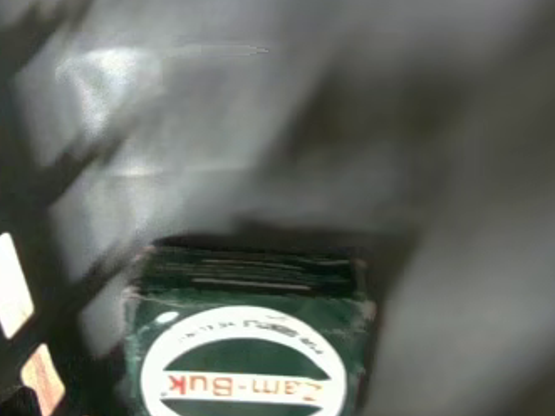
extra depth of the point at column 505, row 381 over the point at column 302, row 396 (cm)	2.7
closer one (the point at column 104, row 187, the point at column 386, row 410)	point at column 104, row 187
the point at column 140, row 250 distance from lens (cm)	15.8
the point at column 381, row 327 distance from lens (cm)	16.6
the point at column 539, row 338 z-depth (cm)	16.5
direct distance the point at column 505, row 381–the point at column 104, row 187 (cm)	13.8
